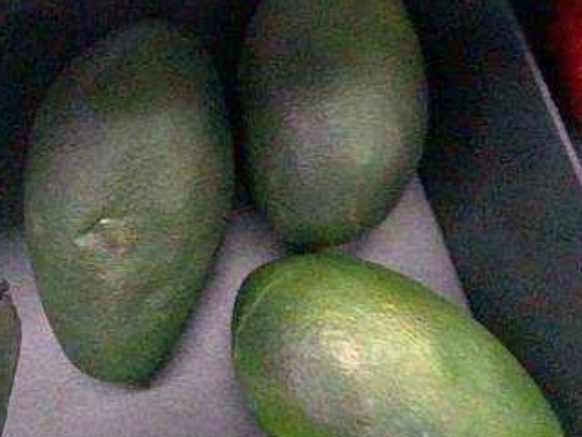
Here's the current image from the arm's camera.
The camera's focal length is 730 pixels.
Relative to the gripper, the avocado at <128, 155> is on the left.
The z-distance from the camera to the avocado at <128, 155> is 18 cm.
